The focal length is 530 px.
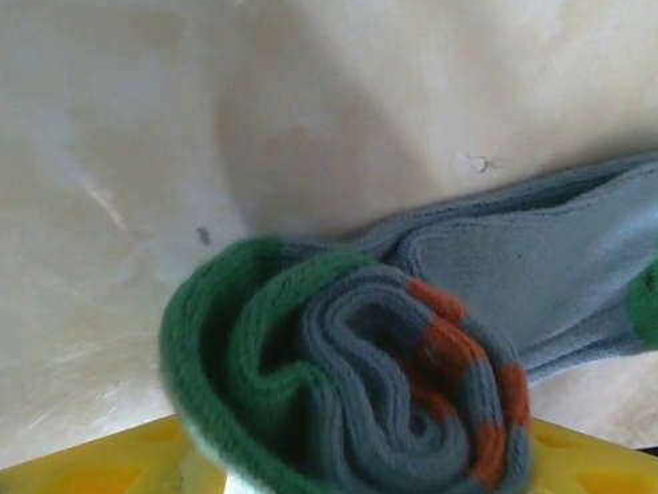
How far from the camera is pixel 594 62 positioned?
9.9cm

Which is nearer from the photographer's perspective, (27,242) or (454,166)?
(27,242)

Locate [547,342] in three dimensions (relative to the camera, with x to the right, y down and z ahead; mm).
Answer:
(60, 26, 140)

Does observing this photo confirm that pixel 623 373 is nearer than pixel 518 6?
No

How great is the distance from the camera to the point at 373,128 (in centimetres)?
8.6

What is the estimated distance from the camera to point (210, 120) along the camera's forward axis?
0.241ft

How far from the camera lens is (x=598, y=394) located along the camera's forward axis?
9.26 inches

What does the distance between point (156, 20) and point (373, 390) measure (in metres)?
0.056

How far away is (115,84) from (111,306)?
1.45 inches

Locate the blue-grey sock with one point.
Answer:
(377, 415)

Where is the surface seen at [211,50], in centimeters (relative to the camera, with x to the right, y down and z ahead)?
(-1.5, -2.5, 6.7)

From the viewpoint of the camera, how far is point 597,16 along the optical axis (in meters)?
0.092

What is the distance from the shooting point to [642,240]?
0.431ft

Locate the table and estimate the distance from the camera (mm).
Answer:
(136, 122), 69 mm

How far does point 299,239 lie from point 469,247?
38mm

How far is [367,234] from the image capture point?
0.100 m

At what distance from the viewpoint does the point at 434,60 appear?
0.083 meters

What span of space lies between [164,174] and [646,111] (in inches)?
4.19

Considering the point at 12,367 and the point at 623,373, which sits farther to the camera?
the point at 623,373
